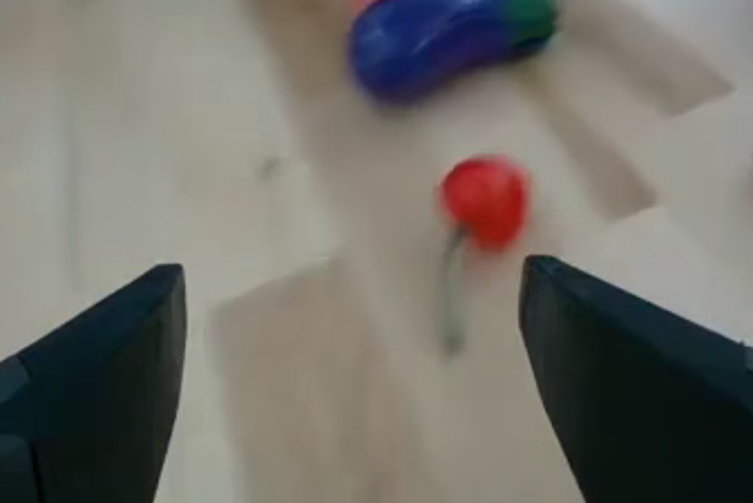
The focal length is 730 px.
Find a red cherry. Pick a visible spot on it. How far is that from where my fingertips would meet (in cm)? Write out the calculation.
Where the fingertips would meet: at (349, 292), depth ≈ 11.0 cm
Red cherry: at (485, 182), depth ≈ 20.4 cm
Forward = object depth − fingertip depth = 20.4 − 11.0 = 9.4 cm
Right of the fingertips ≈ 4.7 cm
Down from the fingertips ≈ -1.4 cm
Total distance = √(forward² + right² + down²) = √(9.4² + 4.7² + (-1.4)²) = 10.6 cm
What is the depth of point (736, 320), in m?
0.178
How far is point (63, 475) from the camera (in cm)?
6.3
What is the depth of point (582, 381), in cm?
8.7
